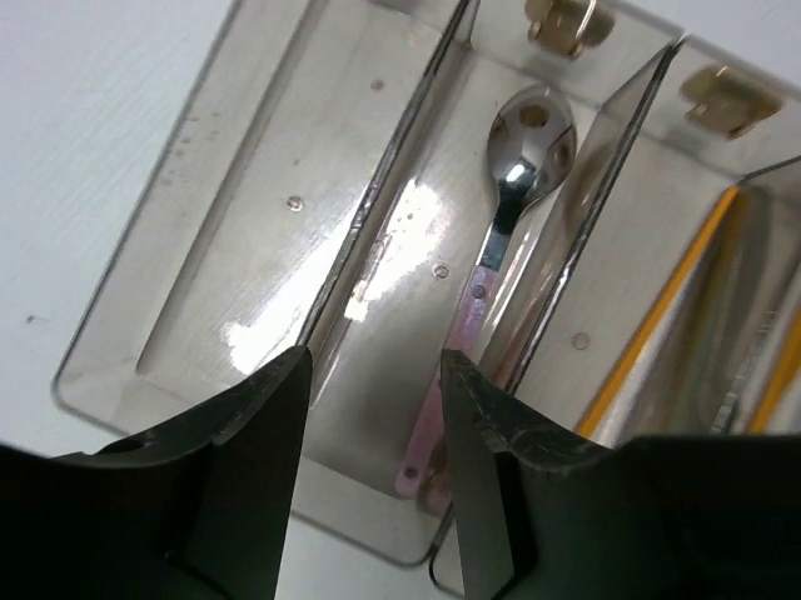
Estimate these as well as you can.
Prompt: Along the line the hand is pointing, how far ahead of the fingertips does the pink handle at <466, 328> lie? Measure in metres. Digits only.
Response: 0.063

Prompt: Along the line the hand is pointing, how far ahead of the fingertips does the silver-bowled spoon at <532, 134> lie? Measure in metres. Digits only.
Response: 0.126

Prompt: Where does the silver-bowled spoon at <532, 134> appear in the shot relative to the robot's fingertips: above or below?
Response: above

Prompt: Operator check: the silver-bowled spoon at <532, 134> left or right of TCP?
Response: right

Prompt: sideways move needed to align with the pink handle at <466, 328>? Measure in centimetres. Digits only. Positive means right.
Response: 4.2

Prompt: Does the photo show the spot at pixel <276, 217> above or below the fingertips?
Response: above

